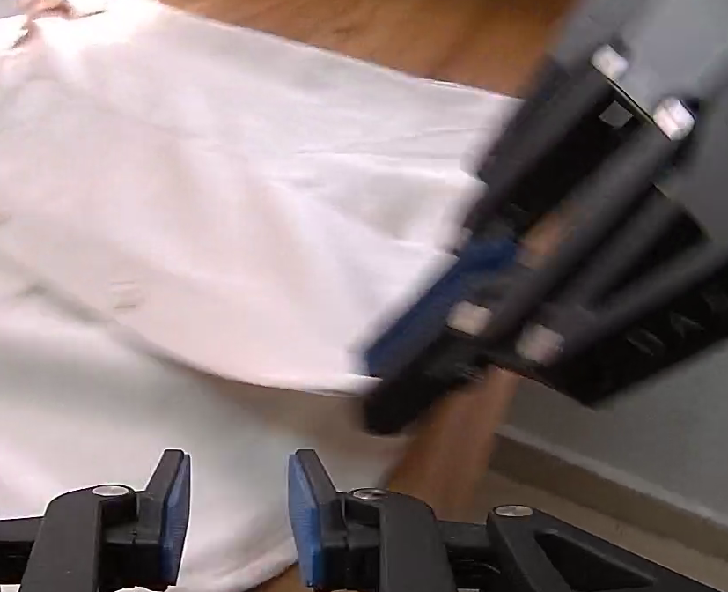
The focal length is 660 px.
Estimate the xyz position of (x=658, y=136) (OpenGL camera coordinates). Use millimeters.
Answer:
(64, 33, -128)

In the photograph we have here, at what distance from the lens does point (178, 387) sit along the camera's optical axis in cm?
23.2

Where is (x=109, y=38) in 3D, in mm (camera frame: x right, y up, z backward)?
(-185, 196, -447)

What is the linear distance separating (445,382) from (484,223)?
4.7cm

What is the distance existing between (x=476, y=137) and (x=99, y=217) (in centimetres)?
22.6

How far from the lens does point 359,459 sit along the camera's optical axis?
0.220 metres

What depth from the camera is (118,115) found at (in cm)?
36.3

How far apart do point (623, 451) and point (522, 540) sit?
1.074m

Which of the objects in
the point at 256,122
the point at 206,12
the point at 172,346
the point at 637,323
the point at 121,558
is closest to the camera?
the point at 121,558

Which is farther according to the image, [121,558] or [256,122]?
[256,122]

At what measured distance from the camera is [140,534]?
92 mm

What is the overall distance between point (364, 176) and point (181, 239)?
105 millimetres

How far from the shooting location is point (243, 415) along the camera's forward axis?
8.95 inches

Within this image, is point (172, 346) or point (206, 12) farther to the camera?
point (206, 12)

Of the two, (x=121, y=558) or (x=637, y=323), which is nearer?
(x=121, y=558)

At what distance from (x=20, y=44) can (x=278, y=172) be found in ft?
0.841

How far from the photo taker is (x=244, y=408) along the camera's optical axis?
0.229 metres

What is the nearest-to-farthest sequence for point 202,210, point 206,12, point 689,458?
point 202,210, point 206,12, point 689,458

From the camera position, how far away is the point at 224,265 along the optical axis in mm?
281

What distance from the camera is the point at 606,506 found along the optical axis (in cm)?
110.3

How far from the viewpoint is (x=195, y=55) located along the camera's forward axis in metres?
0.432

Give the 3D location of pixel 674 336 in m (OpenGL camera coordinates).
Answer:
(0.059, -0.007, -0.116)

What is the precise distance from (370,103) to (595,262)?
0.298 m
